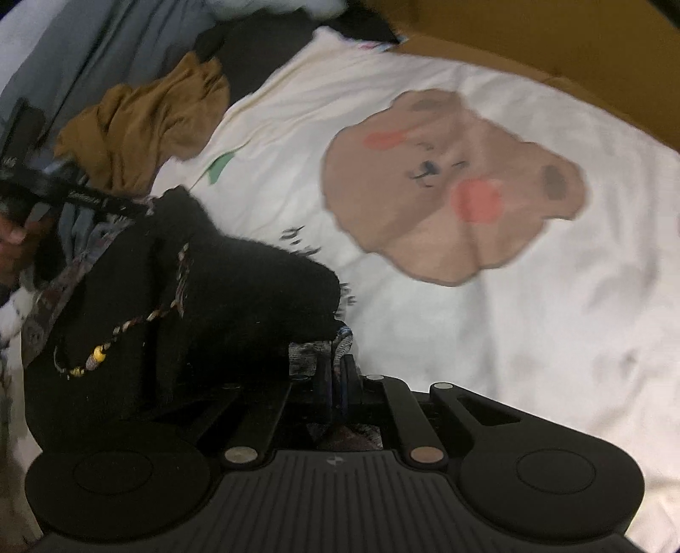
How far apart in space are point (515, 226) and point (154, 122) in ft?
1.56

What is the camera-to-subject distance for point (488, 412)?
73 millimetres

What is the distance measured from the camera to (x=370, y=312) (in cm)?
19.6

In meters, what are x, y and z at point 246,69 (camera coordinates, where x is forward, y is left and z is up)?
(0.404, 0.148, 0.344)

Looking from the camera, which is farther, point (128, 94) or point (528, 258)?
point (128, 94)

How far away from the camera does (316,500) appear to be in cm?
4.3

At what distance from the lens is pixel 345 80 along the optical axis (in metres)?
0.37

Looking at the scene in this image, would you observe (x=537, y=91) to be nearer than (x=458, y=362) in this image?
No

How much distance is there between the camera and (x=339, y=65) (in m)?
0.39

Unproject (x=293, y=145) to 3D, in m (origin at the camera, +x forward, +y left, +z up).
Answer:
(0.312, 0.048, 0.149)

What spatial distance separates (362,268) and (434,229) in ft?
0.19

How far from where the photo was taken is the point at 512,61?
0.34 m

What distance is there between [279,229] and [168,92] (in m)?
0.35

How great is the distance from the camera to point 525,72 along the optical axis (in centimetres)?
31.9

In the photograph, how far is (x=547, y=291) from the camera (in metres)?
0.16

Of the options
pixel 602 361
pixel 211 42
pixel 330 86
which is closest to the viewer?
pixel 602 361

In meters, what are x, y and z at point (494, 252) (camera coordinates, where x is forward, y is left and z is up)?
(0.188, -0.103, 0.021)

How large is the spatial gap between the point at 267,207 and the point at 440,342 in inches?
7.39

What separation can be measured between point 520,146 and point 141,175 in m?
0.44

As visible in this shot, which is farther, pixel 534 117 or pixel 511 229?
pixel 534 117

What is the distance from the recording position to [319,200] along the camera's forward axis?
0.841 ft

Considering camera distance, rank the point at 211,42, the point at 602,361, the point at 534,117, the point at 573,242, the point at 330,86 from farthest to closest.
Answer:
the point at 211,42 → the point at 330,86 → the point at 534,117 → the point at 573,242 → the point at 602,361

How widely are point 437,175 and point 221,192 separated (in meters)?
0.22
